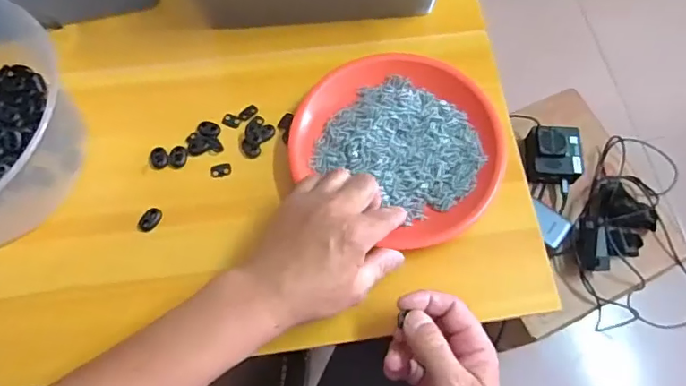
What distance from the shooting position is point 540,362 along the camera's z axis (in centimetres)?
112.4

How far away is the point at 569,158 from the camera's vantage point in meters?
0.735

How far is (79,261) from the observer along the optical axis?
478 millimetres

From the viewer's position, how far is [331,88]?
496 millimetres

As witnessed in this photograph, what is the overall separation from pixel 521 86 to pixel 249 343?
96.2 centimetres

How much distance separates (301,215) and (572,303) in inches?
19.53

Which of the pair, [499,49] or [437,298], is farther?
[499,49]

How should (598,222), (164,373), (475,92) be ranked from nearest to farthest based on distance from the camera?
1. (164,373)
2. (475,92)
3. (598,222)

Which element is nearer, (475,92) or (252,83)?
(475,92)

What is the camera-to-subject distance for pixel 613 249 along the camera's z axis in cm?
69.0

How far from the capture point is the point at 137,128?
1.654 ft

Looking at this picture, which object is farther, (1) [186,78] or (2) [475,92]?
(1) [186,78]

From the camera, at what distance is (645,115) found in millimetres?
1067

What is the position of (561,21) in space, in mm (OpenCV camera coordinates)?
(524, -411, 1160)

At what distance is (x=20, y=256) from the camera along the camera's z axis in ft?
1.567

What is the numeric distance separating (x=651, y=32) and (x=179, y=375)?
114.1 centimetres

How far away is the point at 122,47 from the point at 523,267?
45.7cm

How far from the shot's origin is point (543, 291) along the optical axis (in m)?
0.438

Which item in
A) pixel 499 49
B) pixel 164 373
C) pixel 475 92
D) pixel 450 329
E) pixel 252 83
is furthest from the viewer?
pixel 499 49

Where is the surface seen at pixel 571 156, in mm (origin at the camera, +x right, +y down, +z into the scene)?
(339, -54, 730)

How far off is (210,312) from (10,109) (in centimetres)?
32.0

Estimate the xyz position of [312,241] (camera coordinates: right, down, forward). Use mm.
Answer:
(-20, 34, 373)

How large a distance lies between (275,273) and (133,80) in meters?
0.281
